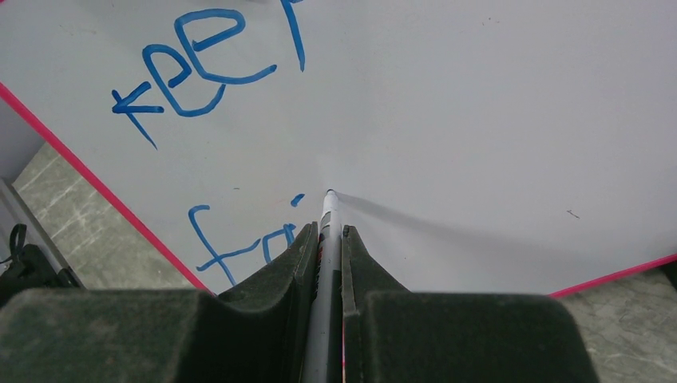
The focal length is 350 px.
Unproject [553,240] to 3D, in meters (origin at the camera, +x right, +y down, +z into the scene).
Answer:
(0.132, 0.032, 0.218)

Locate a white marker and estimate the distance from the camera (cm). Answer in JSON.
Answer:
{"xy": [327, 231], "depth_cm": 13.9}

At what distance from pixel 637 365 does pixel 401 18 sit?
271 millimetres

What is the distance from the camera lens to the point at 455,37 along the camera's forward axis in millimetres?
151

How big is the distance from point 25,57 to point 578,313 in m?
0.361

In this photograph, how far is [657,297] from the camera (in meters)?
0.240

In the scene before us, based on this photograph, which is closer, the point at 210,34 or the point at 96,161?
the point at 210,34

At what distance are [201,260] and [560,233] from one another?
229mm

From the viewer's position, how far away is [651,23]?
149mm

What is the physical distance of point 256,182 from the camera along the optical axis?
0.192 m

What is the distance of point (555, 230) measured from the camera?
0.704 ft

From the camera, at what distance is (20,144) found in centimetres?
58.1

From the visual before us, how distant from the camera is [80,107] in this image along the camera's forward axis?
16.6cm

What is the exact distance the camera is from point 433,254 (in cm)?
22.3

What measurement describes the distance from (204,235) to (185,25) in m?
0.119

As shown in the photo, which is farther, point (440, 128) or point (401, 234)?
point (401, 234)

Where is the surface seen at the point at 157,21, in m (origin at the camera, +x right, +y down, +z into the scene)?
(-0.080, -0.072, 0.147)

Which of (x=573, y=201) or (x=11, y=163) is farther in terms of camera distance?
(x=11, y=163)

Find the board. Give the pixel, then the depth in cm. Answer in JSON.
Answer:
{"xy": [479, 120], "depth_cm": 17.4}
